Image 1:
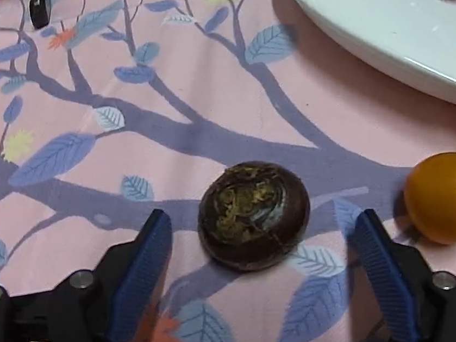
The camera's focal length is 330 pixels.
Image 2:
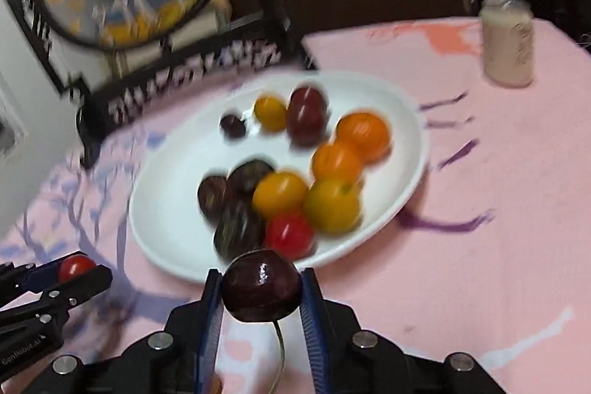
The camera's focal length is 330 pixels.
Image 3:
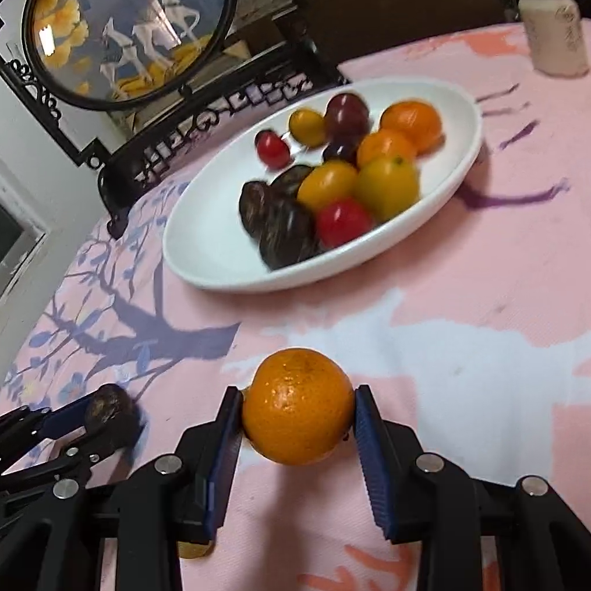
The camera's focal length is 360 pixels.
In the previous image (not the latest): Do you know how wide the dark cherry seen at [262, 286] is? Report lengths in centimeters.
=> 3.0
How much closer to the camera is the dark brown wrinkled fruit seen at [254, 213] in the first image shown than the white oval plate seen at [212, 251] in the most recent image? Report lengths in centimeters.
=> 16.0
